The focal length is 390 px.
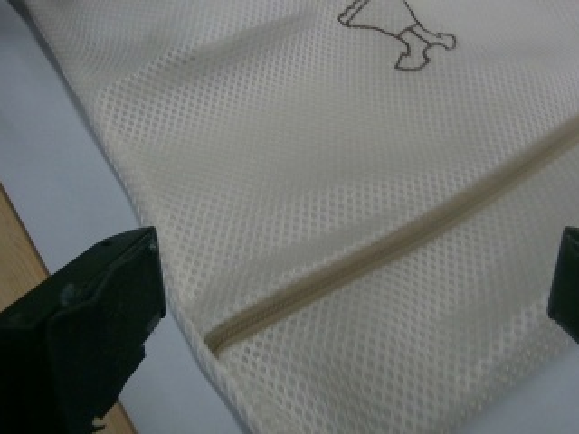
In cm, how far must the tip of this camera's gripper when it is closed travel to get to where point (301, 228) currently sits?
6.9

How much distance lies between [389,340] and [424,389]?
0.021 meters

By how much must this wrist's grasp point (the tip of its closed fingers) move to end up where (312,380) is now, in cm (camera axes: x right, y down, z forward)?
(-1.0, 5.3, 3.1)

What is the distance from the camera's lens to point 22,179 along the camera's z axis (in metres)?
0.213

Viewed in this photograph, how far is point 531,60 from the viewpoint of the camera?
0.233 metres

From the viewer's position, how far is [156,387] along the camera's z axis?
15.5 centimetres

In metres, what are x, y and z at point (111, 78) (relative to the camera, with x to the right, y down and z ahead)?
(-0.098, -0.077, 0.226)

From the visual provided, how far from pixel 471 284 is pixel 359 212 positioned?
0.058 metres

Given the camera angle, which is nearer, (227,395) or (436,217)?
(227,395)

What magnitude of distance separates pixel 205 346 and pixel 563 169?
18.5cm

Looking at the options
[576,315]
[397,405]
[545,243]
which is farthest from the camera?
[545,243]

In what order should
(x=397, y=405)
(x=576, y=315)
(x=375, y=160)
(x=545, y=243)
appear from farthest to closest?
(x=375, y=160) > (x=545, y=243) > (x=397, y=405) > (x=576, y=315)

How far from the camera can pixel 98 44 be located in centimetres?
24.2

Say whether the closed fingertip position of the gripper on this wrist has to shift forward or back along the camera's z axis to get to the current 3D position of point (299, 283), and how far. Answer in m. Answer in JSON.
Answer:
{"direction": "forward", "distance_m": 0.050}

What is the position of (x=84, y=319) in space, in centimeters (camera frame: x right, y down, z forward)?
(-3.3, 1.6, 6.6)

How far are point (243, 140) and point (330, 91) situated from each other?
2.33 inches

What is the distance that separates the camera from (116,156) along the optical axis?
0.209m

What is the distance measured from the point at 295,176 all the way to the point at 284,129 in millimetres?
33

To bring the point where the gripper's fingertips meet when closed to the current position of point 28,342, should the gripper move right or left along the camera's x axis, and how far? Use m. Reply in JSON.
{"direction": "left", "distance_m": 0.054}

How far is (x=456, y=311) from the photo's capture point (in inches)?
5.99

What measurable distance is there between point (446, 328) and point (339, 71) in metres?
0.158

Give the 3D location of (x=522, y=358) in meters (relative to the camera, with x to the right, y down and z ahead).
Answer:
(0.089, 0.054, 0.142)

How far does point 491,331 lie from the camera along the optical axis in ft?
0.481

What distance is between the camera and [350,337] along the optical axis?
0.149 meters

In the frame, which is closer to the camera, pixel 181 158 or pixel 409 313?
pixel 409 313

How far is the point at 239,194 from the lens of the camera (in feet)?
0.634

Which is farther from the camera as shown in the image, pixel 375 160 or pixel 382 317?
pixel 375 160
